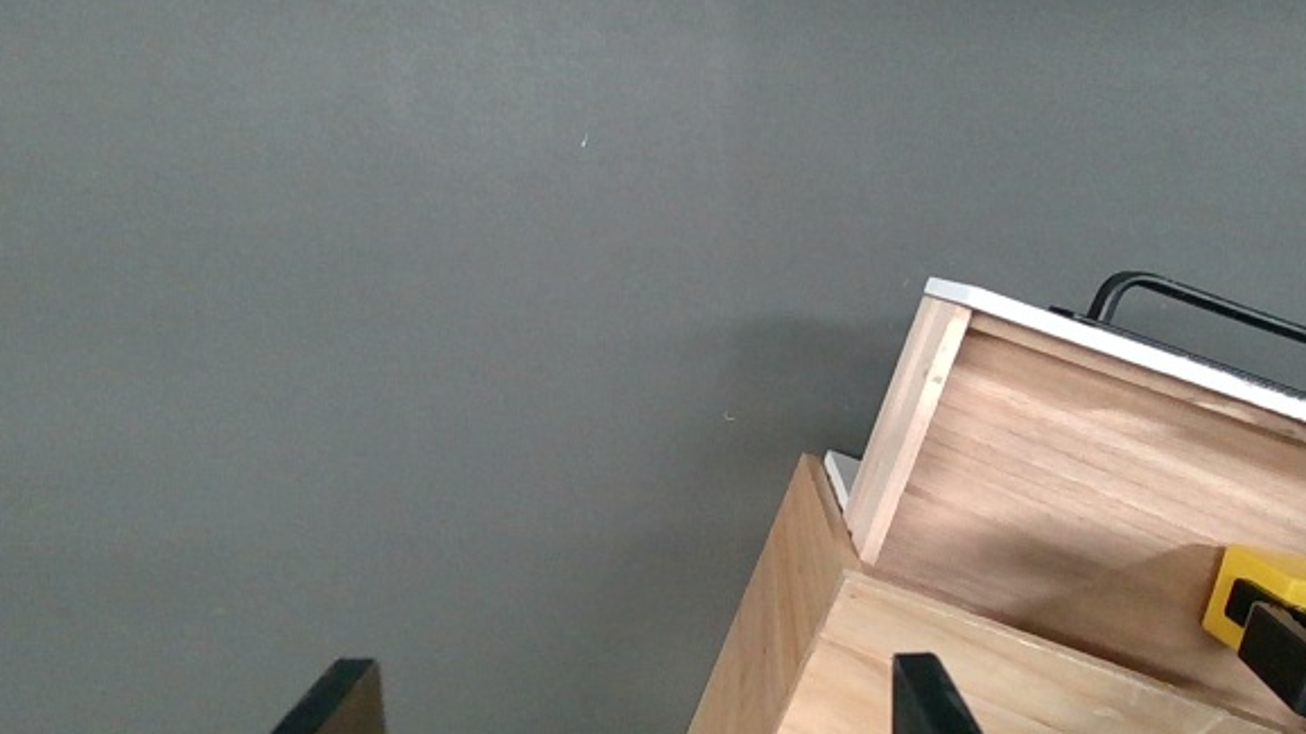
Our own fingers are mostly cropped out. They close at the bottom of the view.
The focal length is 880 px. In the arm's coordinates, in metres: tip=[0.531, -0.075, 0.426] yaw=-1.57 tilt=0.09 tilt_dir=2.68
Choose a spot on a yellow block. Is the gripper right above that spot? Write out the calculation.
Yellow block: at (1293, 577)
Going straight down, the gripper lands at: (707, 366)
Gap right in the picture ≈ 0.289 m
Gap up in the picture ≈ -0.081 m
Picture right, in the arm's axes = (cos(yaw), sin(yaw)) = (cos(-1.57), sin(-1.57)) = (0.001, -1.000)
Picture up, in the arm's axes = (-sin(yaw), cos(yaw)) = (1.000, 0.001)
Move = gap right · picture right + gap up · picture up = 0.289 · (0.001, -1.000) + (-0.081) · (1.000, 0.001) = (-0.081, -0.289) m
Target = tip + move = (0.531, -0.075) + (-0.081, -0.289) = (0.450, -0.364) m
Distance to move = √((-0.081)² + (-0.289)²) = 0.300 m
Lined up (within 0.02 m)? 0.300 ≥ 0.02, so no
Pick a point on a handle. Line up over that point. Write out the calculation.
Handle: at (1194, 299)
Going straight down, the gripper lands at: (707, 366)
Gap right in the picture ≈ 0.245 m
Gap up in the picture ≈ 0.053 m
Picture right, in the arm's axes = (cos(yaw), sin(yaw)) = (cos(-1.57), sin(-1.57)) = (0.001, -1.000)
Picture up, in the arm's axes = (-sin(yaw), cos(yaw)) = (1.000, 0.001)
Move = gap right · picture right + gap up · picture up = 0.245 · (0.001, -1.000) + 0.053 · (1.000, 0.001) = (0.053, -0.245) m
Target = tip + move = (0.531, -0.075) + (0.053, -0.245) = (0.584, -0.320) m
Distance to move = √(0.053² + (-0.245)²) = 0.251 m
Lined up before the move (within 0.02 m)? 0.251 ≥ 0.02, so no
